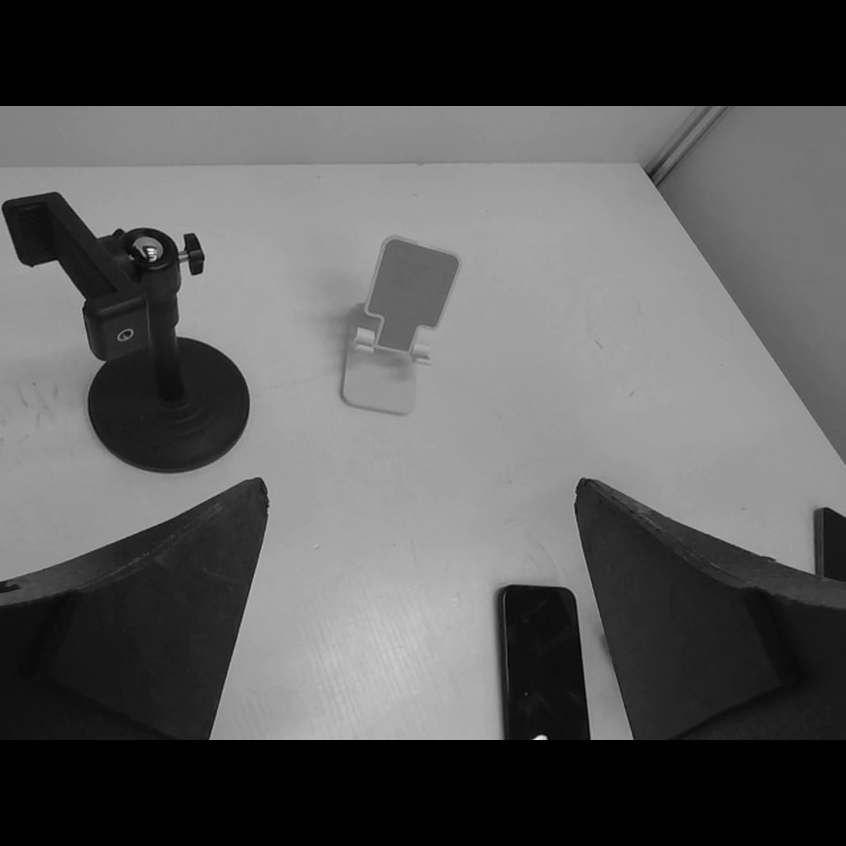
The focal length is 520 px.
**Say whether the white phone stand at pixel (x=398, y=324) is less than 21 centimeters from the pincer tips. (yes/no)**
no

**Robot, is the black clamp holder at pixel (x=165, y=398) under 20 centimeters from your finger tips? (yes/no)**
no

